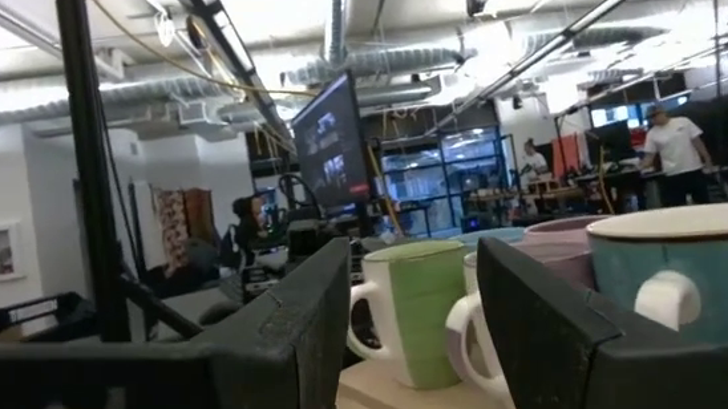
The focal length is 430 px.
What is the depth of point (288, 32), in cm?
391.0
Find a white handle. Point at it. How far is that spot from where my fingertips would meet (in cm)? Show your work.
Where the fingertips would meet: pixel (419, 252), depth ≈ 10.9 cm
White handle: pixel (668, 294), depth ≈ 16.8 cm
Forward = object depth − fingertip depth = 16.8 − 10.9 = 5.9 cm
Right of the fingertips ≈ 10.5 cm
Down from the fingertips ≈ 2.7 cm
Total distance = √(forward² + right² + down²) = √(5.9² + 10.5² + 2.7²) = 12.3 cm
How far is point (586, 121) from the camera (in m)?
5.17
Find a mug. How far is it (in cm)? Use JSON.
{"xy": [412, 290], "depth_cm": 32.3}
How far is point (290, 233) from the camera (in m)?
0.64
